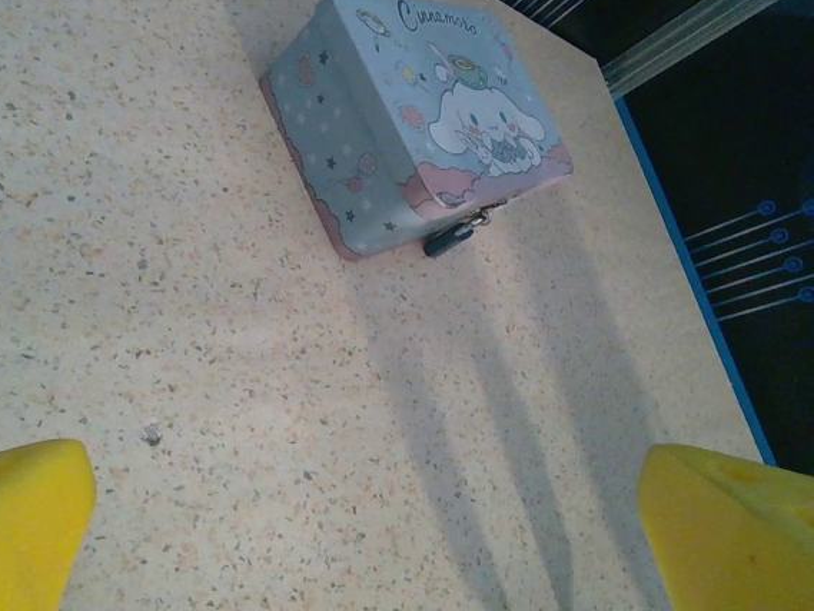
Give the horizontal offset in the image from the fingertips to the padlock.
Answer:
right by 5.2 cm
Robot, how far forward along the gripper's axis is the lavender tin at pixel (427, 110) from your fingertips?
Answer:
22.3 cm
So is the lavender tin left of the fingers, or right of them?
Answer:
right
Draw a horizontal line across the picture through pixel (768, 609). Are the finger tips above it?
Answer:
yes
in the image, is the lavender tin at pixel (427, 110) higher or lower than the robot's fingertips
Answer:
higher
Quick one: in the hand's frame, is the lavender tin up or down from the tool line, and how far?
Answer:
up by 1.4 cm
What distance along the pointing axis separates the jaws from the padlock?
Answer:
25.2 cm
